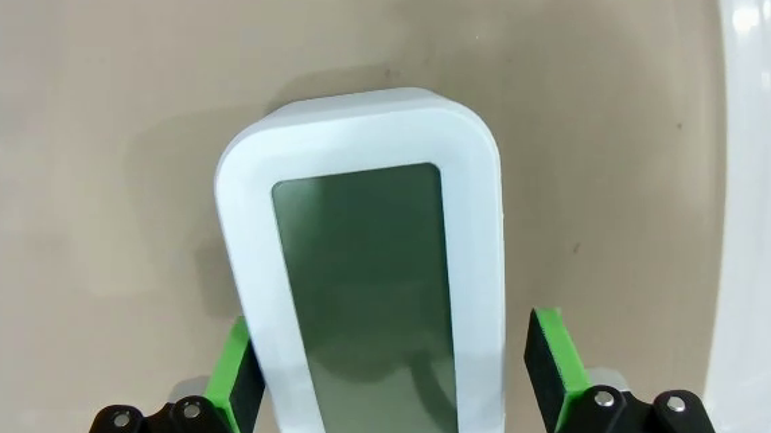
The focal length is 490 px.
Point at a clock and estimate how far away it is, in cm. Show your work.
Position in the image: (365, 272)
Endpoints: (238, 292), (503, 283)
Apparent size = √((503 - 238)² + (292 - 283)²) = 265 px
True size ≈ 6.9 cm
Distance = focal length · true size / apparent size = 490 · 6.9 / 265 = 12.8 cm
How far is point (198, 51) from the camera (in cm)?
14.5
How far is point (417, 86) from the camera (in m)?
0.152
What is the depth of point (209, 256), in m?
0.167
